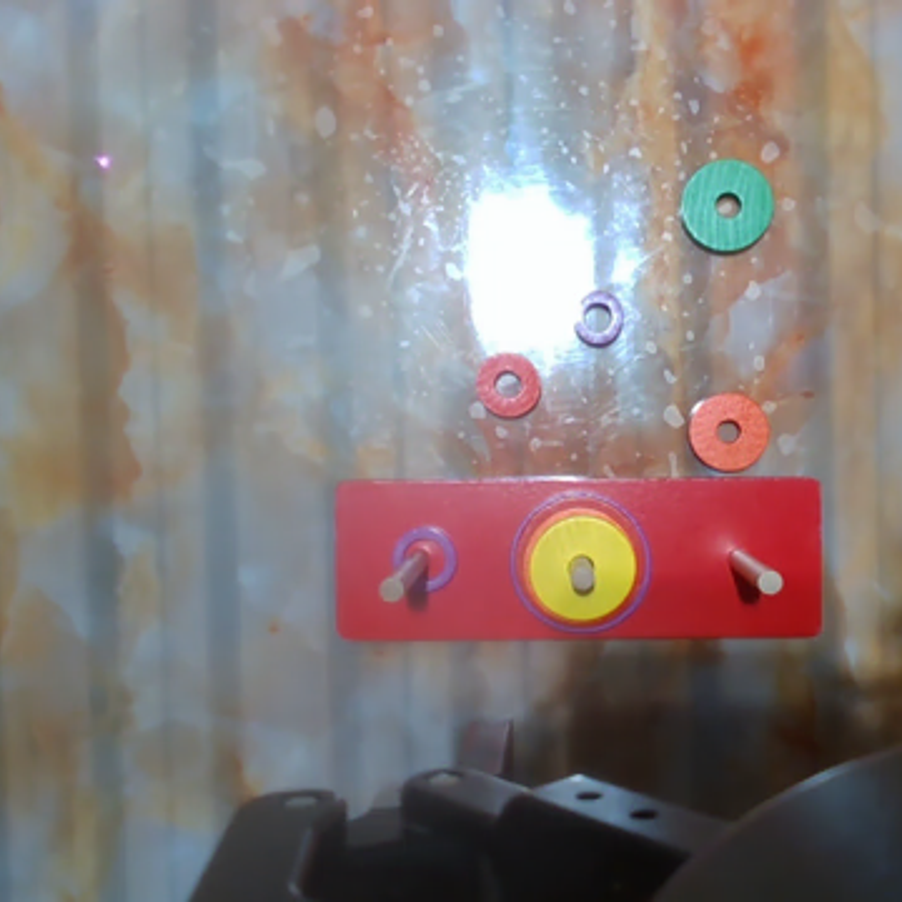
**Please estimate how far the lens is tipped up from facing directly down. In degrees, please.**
6

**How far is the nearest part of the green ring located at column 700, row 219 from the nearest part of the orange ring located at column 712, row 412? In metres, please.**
0.052

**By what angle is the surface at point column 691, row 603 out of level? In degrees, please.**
3

